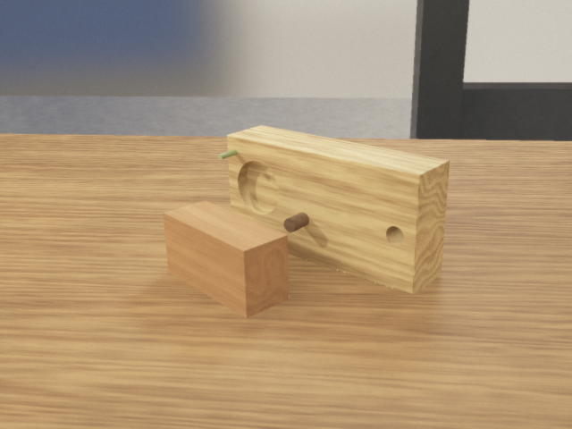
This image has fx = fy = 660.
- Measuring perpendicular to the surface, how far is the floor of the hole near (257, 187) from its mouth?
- 1.0 cm
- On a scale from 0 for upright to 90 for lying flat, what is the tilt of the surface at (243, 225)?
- 90 degrees
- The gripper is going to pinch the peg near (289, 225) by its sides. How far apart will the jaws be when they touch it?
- 1.0 cm
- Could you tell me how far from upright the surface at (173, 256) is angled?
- 0 degrees
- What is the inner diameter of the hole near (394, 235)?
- 1.3 cm
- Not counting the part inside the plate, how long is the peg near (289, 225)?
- 1.5 cm
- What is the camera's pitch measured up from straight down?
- 69 degrees
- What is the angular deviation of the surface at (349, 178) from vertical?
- 0 degrees
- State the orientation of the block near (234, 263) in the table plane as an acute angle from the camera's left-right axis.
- 48 degrees
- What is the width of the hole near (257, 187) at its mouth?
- 4.0 cm
